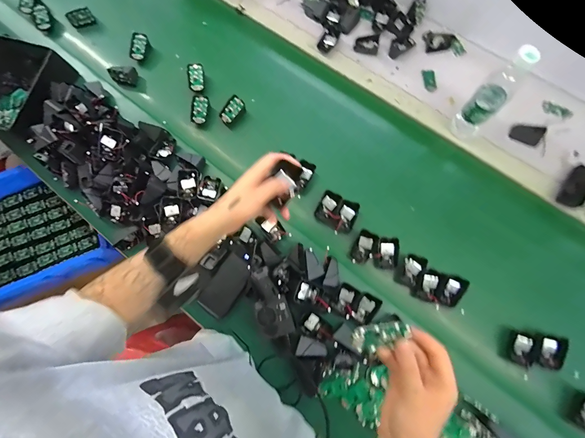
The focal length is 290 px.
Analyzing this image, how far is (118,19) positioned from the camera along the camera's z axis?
3.161 feet

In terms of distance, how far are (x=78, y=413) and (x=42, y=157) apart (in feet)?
2.332

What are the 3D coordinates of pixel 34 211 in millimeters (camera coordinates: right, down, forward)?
(-898, -26, 1016)

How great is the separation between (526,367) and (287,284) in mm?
494

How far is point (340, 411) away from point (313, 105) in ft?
2.202

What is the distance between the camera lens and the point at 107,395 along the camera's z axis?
0.236 meters

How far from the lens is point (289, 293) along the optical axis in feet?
1.992

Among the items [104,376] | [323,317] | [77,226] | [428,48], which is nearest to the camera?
[104,376]

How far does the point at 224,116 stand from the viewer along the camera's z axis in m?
0.744

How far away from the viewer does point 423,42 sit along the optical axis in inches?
31.63

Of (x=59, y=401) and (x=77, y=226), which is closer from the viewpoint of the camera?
(x=59, y=401)

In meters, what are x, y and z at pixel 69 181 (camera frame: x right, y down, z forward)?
(-0.543, -0.090, 0.712)

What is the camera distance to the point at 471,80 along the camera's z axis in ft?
2.487

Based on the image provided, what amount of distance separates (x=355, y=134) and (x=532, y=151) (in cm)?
43.5

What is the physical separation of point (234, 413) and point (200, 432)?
7.7 centimetres

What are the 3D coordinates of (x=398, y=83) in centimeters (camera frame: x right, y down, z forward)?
(28.0, -35.9, 77.1)

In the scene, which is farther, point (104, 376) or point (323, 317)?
point (323, 317)

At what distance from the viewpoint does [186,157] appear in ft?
2.286

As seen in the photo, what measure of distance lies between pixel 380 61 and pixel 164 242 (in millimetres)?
739

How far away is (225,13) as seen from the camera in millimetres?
825

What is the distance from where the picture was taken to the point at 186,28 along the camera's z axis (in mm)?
833

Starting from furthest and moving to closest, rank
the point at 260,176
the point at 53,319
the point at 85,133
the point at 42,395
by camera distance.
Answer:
the point at 85,133 > the point at 260,176 > the point at 53,319 > the point at 42,395

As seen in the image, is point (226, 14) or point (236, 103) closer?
point (236, 103)
